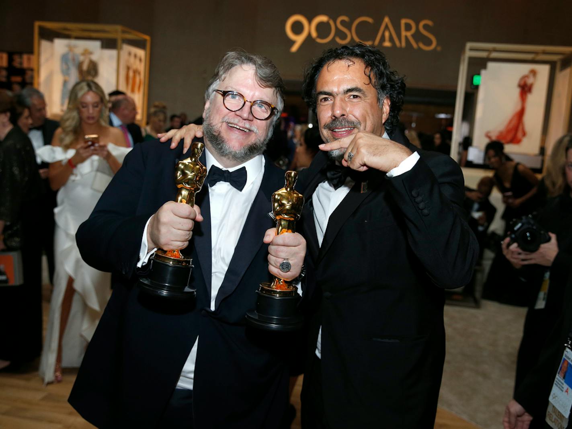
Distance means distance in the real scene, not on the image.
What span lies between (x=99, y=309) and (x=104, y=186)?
2.92 feet

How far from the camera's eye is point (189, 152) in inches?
74.8

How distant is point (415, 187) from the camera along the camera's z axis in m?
1.42

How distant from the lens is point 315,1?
11492 mm

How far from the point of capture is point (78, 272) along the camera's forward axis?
3.62m

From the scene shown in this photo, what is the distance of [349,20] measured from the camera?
11.3m

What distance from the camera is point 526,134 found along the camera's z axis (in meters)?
7.30

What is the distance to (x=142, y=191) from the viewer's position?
1.82 meters

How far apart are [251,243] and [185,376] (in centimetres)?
52

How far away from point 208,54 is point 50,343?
9630 millimetres

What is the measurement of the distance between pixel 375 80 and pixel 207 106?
0.64m

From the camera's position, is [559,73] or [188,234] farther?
[559,73]

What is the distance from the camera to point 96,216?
1803 millimetres

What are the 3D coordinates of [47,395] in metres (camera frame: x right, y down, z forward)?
(-1.66, 1.25, 3.58)

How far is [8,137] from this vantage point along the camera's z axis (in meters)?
3.45

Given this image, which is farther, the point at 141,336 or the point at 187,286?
the point at 141,336

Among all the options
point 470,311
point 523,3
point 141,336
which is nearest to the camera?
point 141,336

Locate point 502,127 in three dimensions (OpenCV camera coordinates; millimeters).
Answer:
(3040, -1224, 7221)

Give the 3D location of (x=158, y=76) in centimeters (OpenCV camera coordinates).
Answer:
(-304, -329, 1224)

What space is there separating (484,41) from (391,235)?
10.9 m

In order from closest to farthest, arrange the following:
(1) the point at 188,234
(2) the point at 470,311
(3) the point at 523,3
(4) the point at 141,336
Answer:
(1) the point at 188,234 → (4) the point at 141,336 → (2) the point at 470,311 → (3) the point at 523,3

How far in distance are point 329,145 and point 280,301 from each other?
1.63 feet

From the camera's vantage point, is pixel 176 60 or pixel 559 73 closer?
pixel 559 73
